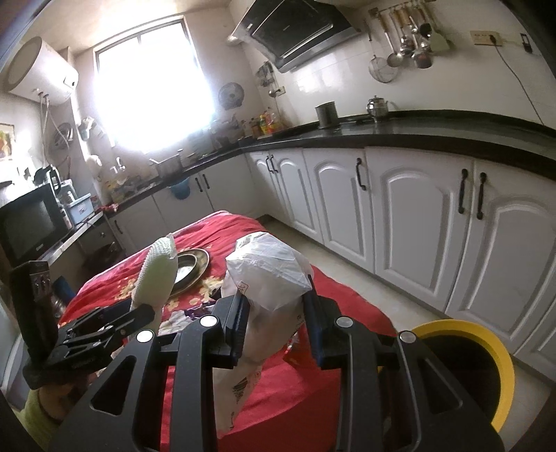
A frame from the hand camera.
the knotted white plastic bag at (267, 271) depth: 9.6 cm
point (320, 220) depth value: 118.9 cm
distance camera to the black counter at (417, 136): 44.9 cm
